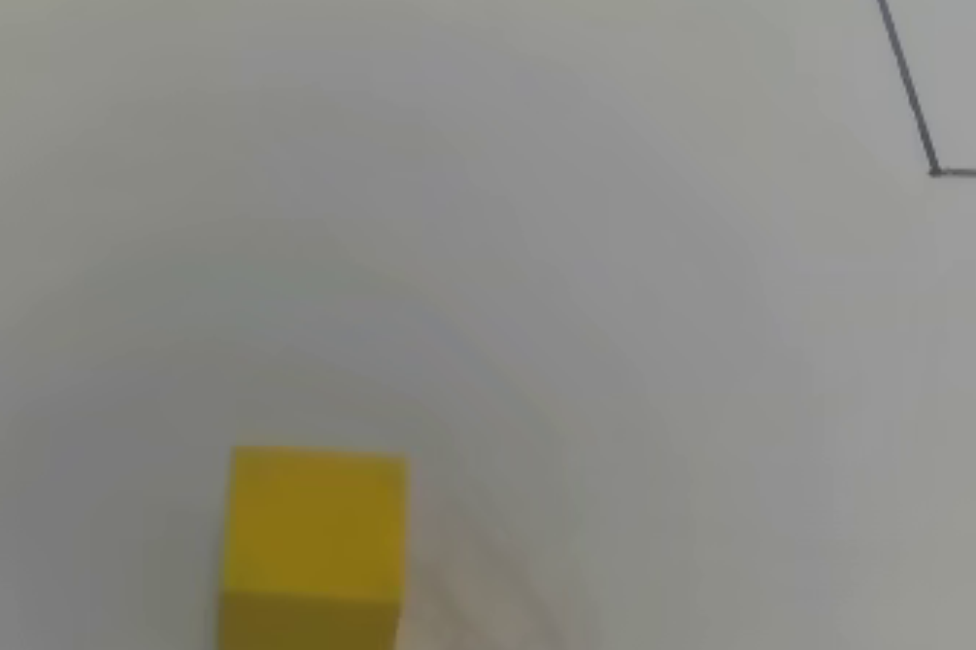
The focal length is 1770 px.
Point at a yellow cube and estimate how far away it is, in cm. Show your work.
Location: (310, 598)
Opposite edges: (221, 564), (404, 576)
Size in the image = sqrt((404 - 221)**2 + (576 - 564)**2) = 183 px
True size ~ 3.4 cm
Depth = focal length * true size / size in the image = 1770 * 3.4 / 183 = 32.9 cm
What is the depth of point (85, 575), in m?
0.377
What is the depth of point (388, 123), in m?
0.456
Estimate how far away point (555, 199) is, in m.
0.441
